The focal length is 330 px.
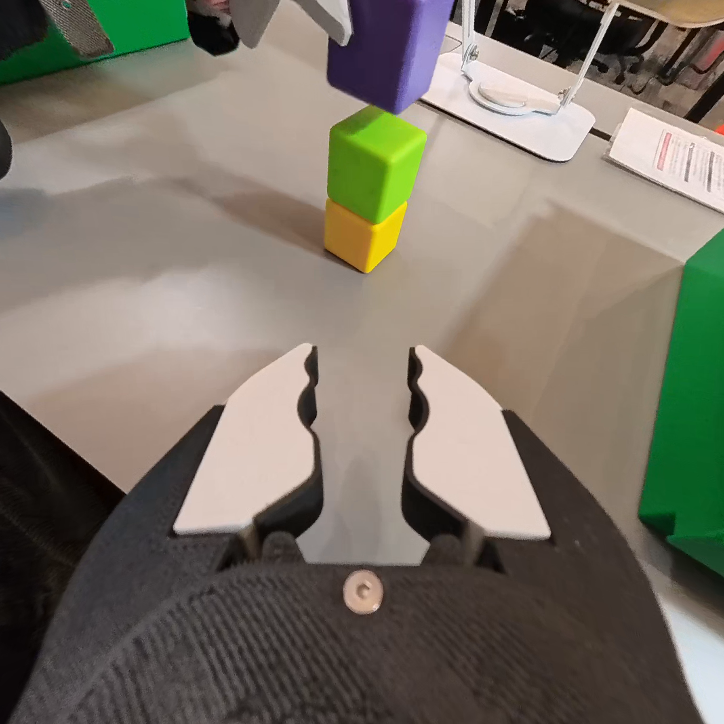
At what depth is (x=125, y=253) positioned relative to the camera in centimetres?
22.1

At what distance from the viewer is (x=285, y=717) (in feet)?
0.126

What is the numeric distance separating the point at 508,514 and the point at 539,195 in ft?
1.173

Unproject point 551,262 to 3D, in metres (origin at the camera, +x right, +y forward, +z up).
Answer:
(0.162, 0.277, 0.084)

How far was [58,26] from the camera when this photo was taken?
186 mm

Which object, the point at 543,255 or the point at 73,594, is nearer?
the point at 73,594

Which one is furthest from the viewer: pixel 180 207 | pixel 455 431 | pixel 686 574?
pixel 180 207

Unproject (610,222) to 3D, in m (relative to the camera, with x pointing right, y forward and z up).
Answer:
(0.244, 0.319, 0.137)

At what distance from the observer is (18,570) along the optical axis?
16.2 centimetres

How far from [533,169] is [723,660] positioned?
0.400m

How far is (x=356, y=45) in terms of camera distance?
14.5 centimetres

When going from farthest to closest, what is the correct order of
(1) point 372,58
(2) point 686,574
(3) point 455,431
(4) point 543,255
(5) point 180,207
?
(4) point 543,255 > (5) point 180,207 > (2) point 686,574 > (1) point 372,58 > (3) point 455,431

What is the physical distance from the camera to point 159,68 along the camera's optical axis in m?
0.345

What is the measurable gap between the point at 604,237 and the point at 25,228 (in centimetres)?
46.0

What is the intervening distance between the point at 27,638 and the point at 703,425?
34.5 cm

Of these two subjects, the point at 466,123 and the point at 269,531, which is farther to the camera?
the point at 466,123

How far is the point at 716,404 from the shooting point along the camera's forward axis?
0.169 meters

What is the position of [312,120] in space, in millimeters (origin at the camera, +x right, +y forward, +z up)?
(-50, 336, 245)

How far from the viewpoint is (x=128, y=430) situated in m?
0.166

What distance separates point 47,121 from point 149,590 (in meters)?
0.399

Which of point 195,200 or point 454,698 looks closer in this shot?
point 454,698

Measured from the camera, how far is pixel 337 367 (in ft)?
0.657

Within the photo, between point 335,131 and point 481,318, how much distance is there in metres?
0.149
